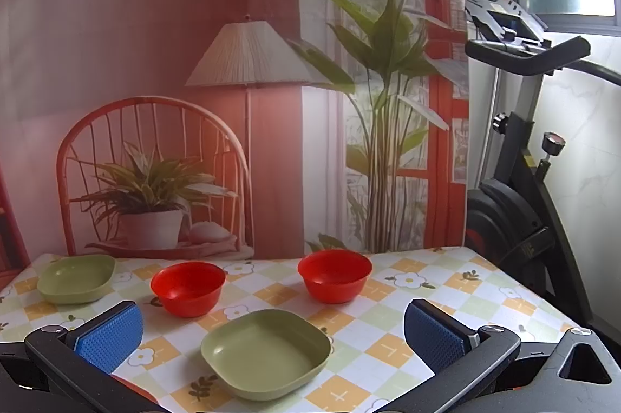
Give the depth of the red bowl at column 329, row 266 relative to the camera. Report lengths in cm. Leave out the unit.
68
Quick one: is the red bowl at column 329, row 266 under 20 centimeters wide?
Yes
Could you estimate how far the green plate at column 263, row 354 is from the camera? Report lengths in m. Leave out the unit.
0.51
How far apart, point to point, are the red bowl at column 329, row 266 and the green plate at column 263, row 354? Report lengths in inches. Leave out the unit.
9
